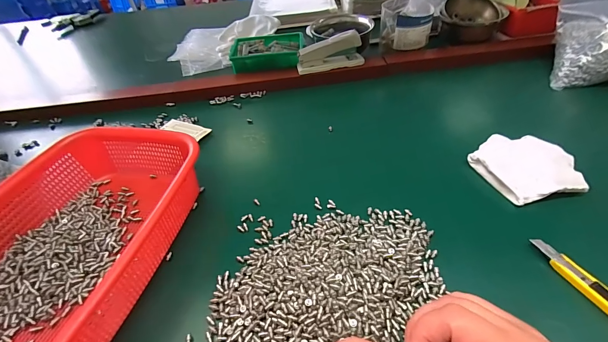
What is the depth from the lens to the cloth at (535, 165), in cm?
37.1
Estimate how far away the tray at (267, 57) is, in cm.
61.5
